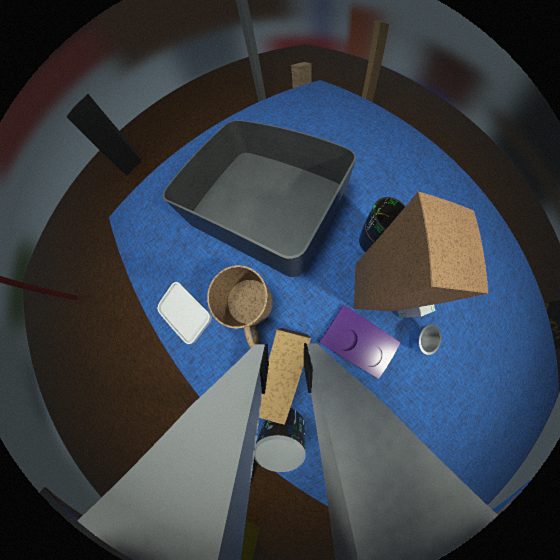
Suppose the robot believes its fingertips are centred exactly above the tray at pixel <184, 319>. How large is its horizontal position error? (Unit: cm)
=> 22
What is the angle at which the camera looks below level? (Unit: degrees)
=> 77
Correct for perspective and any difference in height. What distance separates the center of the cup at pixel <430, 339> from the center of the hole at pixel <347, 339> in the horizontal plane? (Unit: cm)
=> 15
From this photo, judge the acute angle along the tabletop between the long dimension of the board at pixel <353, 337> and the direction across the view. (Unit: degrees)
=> 34
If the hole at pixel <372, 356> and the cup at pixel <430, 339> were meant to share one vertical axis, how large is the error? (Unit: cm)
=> 10
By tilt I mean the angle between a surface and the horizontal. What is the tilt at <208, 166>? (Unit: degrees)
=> 90
